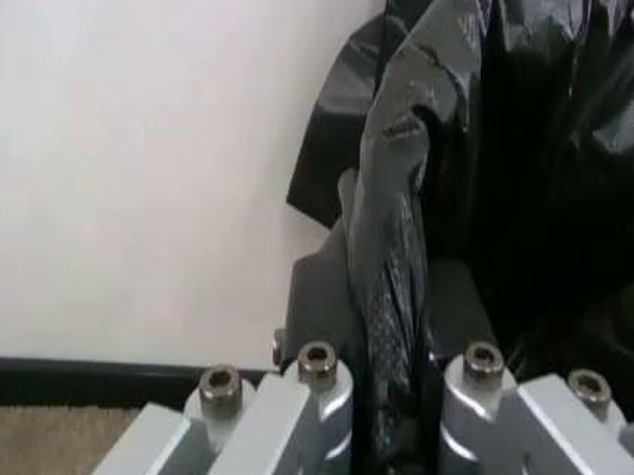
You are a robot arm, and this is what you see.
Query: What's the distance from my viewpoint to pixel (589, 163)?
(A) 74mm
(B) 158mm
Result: B
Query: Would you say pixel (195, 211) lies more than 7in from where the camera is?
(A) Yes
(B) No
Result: A
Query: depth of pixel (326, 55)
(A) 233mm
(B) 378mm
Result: B
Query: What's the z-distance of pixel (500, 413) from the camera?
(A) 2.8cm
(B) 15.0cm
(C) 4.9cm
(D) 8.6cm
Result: D
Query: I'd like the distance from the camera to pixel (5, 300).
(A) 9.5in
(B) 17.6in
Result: B
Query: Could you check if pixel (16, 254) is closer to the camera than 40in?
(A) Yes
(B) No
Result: A
